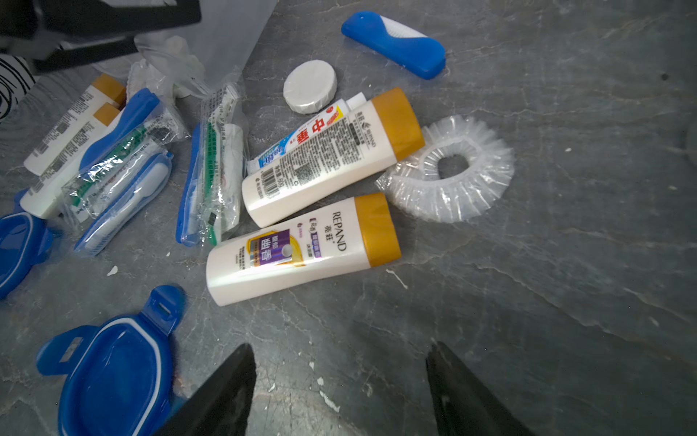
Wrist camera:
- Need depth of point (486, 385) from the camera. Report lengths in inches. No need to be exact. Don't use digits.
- Five inches.
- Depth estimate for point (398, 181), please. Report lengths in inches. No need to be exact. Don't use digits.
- Six inches.
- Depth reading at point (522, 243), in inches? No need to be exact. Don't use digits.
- Five inches.
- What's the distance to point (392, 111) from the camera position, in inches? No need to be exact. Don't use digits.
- Five inches.
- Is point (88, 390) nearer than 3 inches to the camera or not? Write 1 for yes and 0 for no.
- 0
